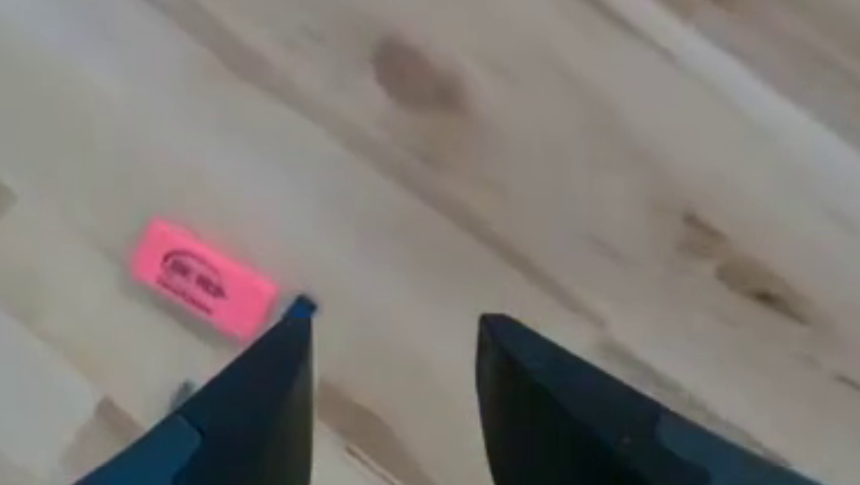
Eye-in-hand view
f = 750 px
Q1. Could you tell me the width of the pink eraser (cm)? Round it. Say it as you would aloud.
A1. Two centimetres

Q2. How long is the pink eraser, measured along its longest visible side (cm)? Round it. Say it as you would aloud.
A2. Five centimetres

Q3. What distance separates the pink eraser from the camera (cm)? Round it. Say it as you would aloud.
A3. Twenty-six centimetres

